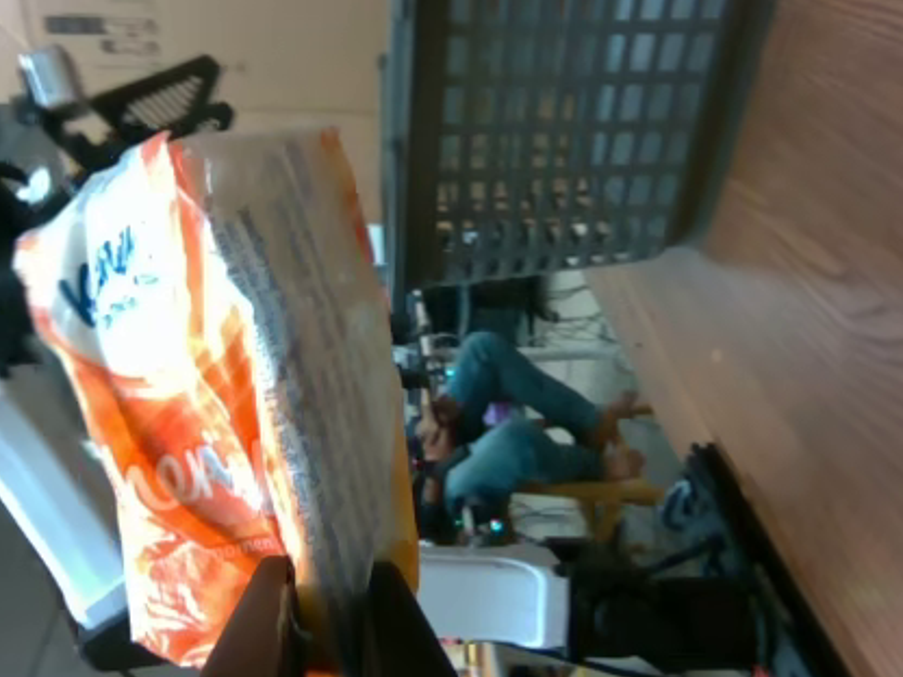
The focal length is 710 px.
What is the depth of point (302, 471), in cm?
8.3
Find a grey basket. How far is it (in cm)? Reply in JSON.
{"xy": [556, 44], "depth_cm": 51.2}
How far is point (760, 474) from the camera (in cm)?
51.9
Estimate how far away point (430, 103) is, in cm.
52.2
